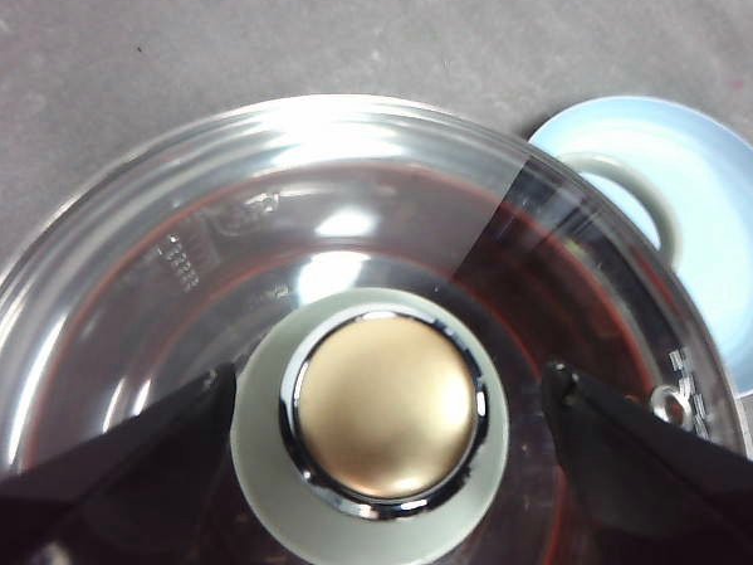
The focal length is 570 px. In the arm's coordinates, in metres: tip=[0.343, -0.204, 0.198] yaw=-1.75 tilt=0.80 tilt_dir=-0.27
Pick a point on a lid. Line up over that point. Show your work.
Lid: pixel (257, 240)
Going straight down, the gripper lands at: (389, 379)
Error right in the image ≈ -0.046 m
Error up in the image ≈ 0.072 m
Image right, in the arm's axes = (cos(yaw), sin(yaw)) = (cos(-1.75), sin(-1.75)) = (-0.178, -0.984)
Image up, in the arm's axes = (-sin(yaw), cos(yaw)) = (0.984, -0.178)
Move = error right × image right + error up × image up = -0.046 × (-0.178, -0.984) + 0.072 × (0.984, -0.178) = (0.079, 0.032) m
New position = tip + move = (0.343, -0.204) + (0.079, 0.032) = (0.422, -0.172) m
Distance to move = √(0.079² + 0.032²) = 0.085 m
Lined up before moving (within 0.02 m)? 0.085 ≥ 0.02, so no
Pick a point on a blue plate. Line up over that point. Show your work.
Blue plate: pixel (717, 190)
Going straight down, the gripper lands at: (389, 379)
Error right in the image ≈ 0.240 m
Error up in the image ≈ 0.178 m
Image right, in the arm's axes = (cos(yaw), sin(yaw)) = (cos(-1.75), sin(-1.75)) = (-0.178, -0.984)
Image up, in the arm's axes = (-sin(yaw), cos(yaw)) = (0.984, -0.178)
Move = error right × image right + error up × image up = 0.240 × (-0.178, -0.984) + 0.178 × (0.984, -0.178) = (0.132, -0.268) m
New position = tip + move = (0.343, -0.204) + (0.132, -0.268) = (0.475, -0.472) m
Distance to move = √(0.132² + (-0.268)²) = 0.299 m
Lined up before moving (within 0.02 m)? 0.299 ≥ 0.02, so no
